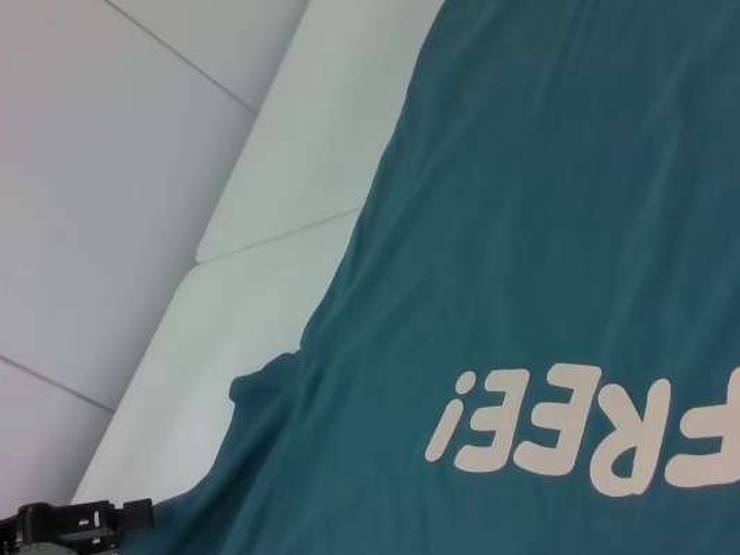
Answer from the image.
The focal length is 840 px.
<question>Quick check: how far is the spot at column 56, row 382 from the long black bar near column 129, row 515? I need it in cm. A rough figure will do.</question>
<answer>33 cm.</answer>
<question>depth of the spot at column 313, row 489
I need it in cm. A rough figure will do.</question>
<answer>49 cm.</answer>
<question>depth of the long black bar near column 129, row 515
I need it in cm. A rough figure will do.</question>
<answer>56 cm.</answer>
